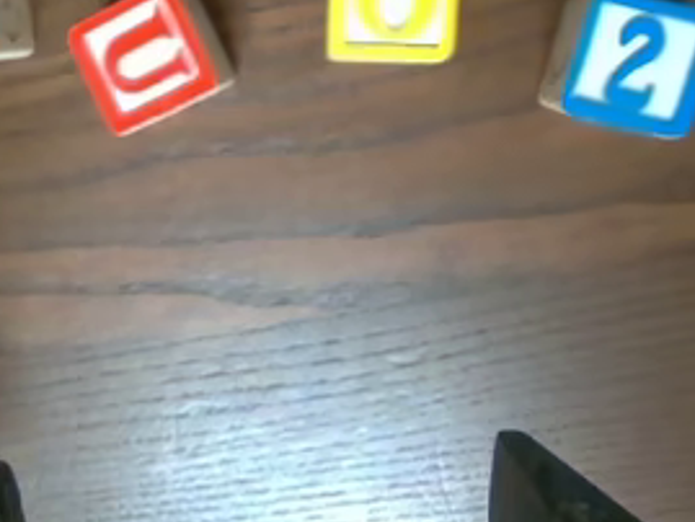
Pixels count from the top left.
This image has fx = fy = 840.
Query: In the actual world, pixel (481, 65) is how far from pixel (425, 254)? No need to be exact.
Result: About 5 cm.
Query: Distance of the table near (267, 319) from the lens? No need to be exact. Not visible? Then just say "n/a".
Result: About 25 cm.
